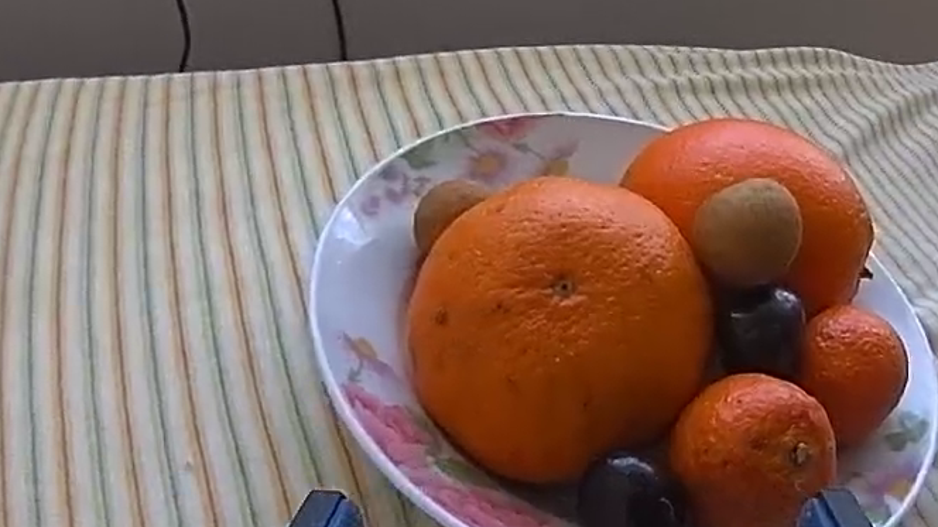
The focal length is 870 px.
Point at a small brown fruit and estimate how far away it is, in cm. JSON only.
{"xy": [750, 225], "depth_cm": 20.5}
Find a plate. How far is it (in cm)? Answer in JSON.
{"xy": [366, 256], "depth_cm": 23.6}
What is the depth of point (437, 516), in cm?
17.5
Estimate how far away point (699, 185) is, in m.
0.231
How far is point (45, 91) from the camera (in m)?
0.293
